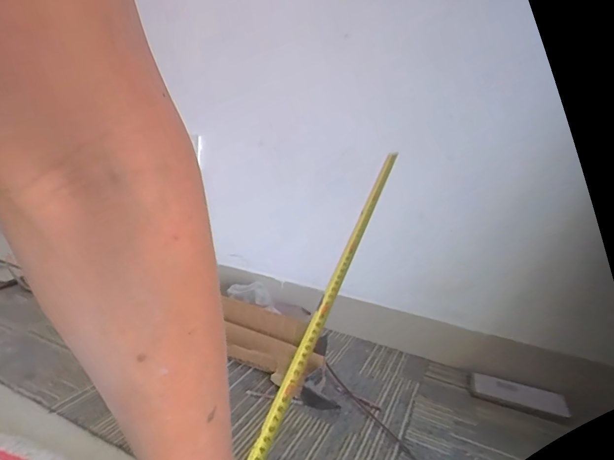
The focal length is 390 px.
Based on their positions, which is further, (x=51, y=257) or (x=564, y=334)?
(x=564, y=334)

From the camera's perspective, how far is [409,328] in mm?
818

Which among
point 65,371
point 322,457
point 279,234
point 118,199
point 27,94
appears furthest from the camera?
point 279,234

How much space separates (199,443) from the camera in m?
0.223

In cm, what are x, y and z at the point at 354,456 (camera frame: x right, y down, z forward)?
(6.6, 31.6, 54.5)

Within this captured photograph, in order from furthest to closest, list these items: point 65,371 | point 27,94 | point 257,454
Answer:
point 65,371 → point 257,454 → point 27,94

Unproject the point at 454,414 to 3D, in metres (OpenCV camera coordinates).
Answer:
(0.242, 0.303, 0.642)

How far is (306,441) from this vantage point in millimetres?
566

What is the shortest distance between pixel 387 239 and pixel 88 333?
0.643 metres

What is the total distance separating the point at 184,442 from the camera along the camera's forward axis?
217 millimetres

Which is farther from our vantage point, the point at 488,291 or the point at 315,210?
the point at 315,210

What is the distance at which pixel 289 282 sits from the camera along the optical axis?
90.4 cm

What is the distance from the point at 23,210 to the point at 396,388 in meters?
0.671

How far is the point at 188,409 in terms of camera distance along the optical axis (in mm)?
211

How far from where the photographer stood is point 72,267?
169 millimetres

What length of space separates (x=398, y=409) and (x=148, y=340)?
570 millimetres

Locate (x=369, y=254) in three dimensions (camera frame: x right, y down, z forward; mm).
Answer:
(132, 52, 824)

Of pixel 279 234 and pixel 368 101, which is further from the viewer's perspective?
pixel 279 234

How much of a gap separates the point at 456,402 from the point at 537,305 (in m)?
0.215

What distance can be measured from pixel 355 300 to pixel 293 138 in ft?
1.236

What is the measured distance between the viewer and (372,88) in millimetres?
547

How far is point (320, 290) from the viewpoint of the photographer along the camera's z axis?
2.821 feet

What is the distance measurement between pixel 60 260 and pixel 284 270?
0.750m
